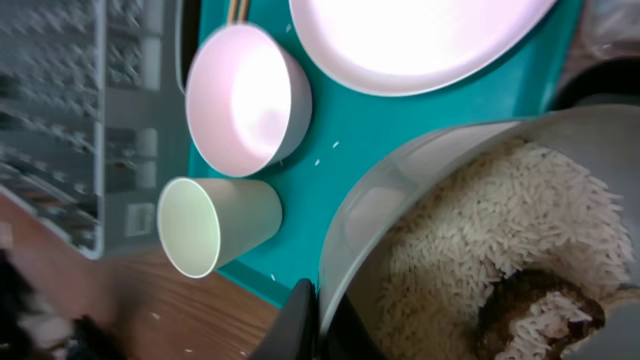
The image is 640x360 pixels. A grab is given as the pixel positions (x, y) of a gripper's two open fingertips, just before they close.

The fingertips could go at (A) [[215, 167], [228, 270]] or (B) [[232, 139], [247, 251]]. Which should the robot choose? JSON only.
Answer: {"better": "A", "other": "finger_hits_object"}

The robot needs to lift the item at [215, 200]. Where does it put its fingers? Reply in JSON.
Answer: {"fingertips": [[207, 168], [234, 270]]}

